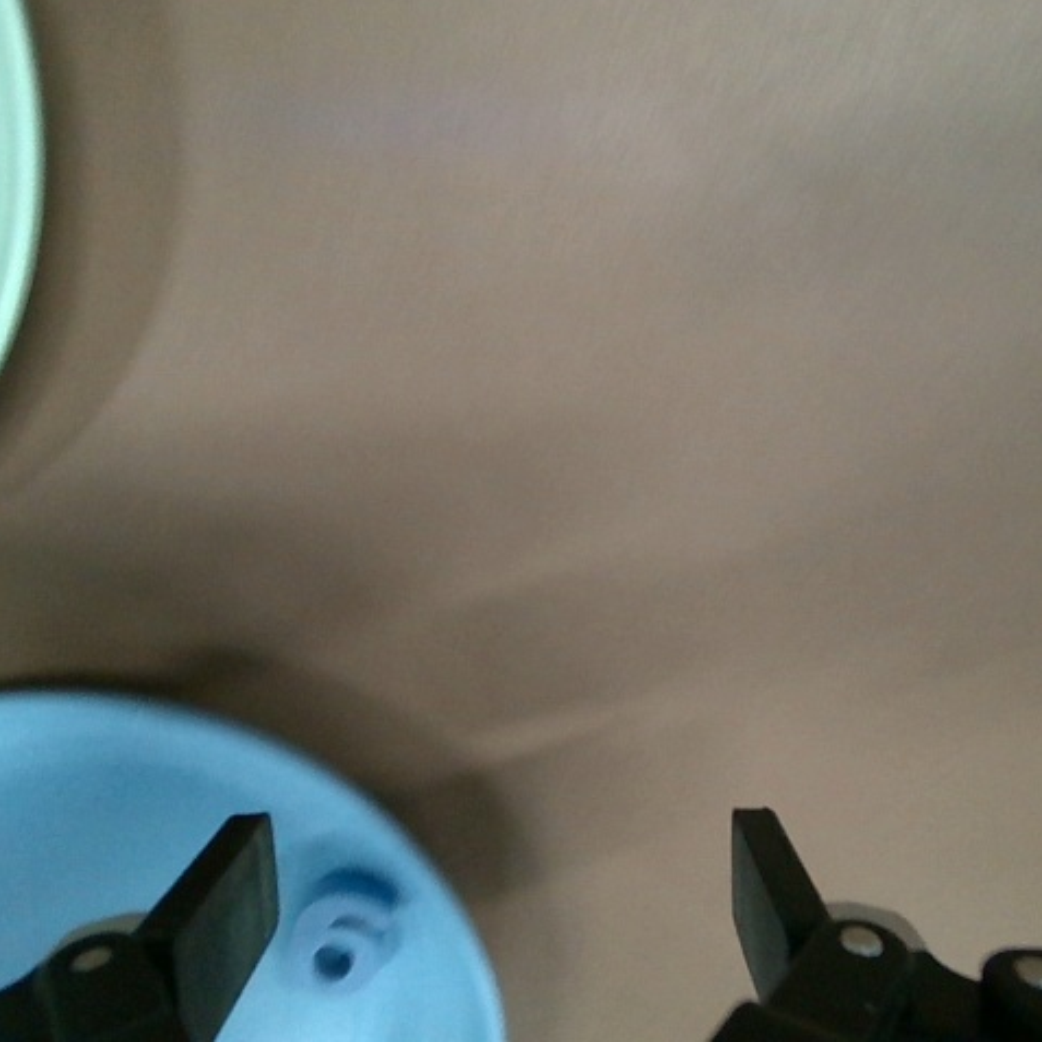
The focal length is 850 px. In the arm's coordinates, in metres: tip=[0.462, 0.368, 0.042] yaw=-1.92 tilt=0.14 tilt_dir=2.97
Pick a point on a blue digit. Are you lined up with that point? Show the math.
Blue digit: at (348, 938)
Spot straight below the gripper: (511, 713)
Error right in the picture ≈ -0.042 m
Error up in the picture ≈ -0.054 m
Picture right, in the arm's axes = (cos(yaw), sin(yaw)) = (cos(-1.92), sin(-1.92)) = (-0.342, -0.940)
Picture up, in the arm's axes = (-sin(yaw), cos(yaw)) = (0.940, -0.342)
Move = error right · picture right + error up · picture up = -0.042 · (-0.342, -0.940) + (-0.054) · (0.940, -0.342) = (-0.036, 0.058) m
Target = tip + move = (0.462, 0.368) + (-0.036, 0.058) = (0.426, 0.426) m
Distance to move = √((-0.036)² + 0.058²) = 0.068 m
Lined up (within 0.02 m)? 0.068 ≥ 0.02, so no
